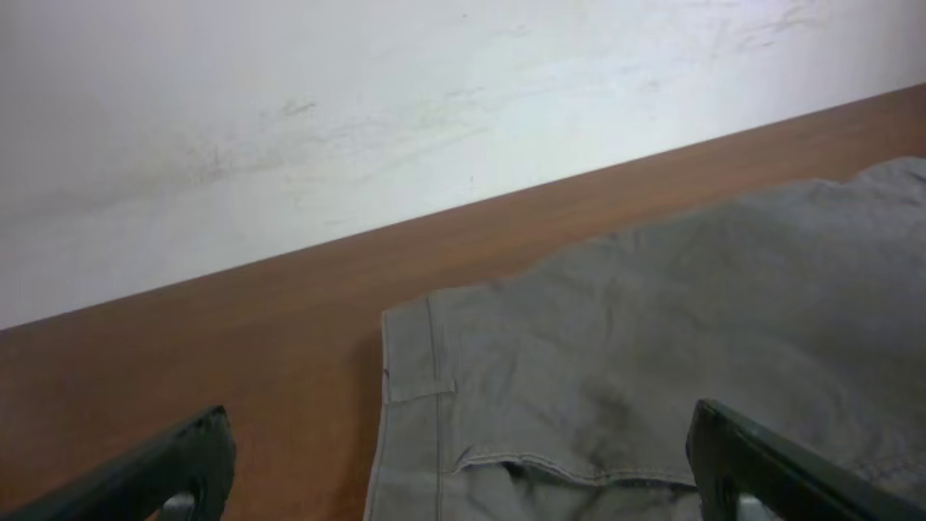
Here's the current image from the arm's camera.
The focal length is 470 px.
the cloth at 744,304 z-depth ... 32cm
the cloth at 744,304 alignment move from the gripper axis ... 20cm to the right and 10cm down
